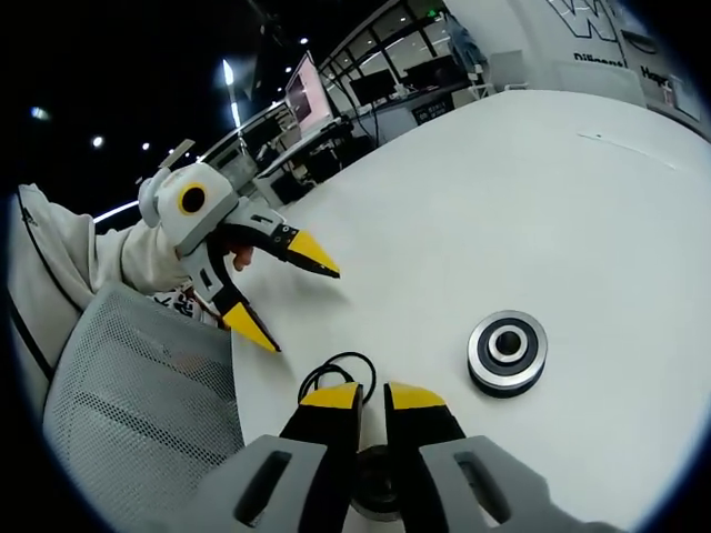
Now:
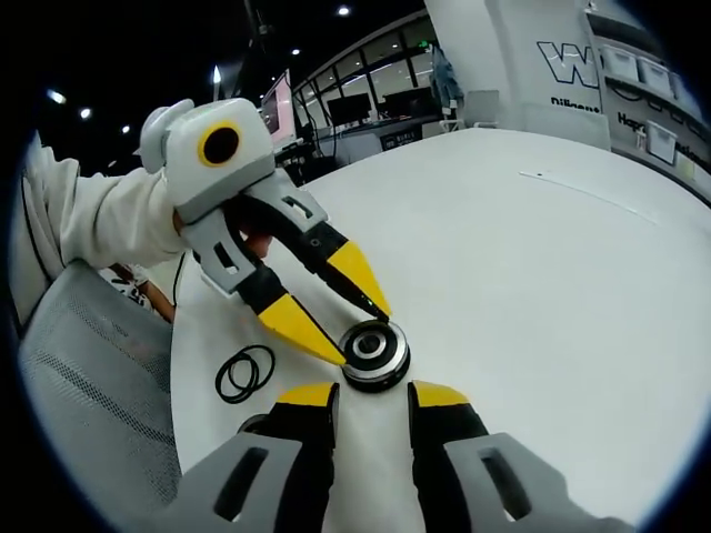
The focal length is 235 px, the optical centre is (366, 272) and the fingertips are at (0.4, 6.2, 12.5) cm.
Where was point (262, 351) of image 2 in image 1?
[355, 359]
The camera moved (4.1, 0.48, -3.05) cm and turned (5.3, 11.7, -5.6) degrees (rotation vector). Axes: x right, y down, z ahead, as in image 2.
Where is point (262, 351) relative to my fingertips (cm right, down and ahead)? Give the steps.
Match in image 1: (355, 359)
Lens distortion: too large to triangulate
Depth ≈ 16.9 cm
Right of the camera ≈ -8.3 cm
Down from the camera ≈ 6.3 cm
From the fingertips = (right, down, depth) − fingertips = (-8.3, 6.3, 16.9) − (0.4, 6.2, 12.5) = (-8.7, 0.1, 4.4) cm
Between the fingers? no
